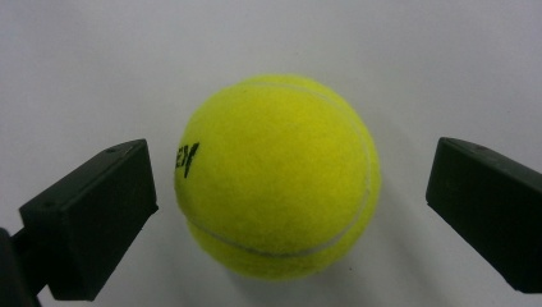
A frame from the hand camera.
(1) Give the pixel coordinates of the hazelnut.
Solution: can't see any hazelnut
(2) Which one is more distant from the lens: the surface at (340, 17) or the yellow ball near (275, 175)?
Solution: the surface at (340, 17)
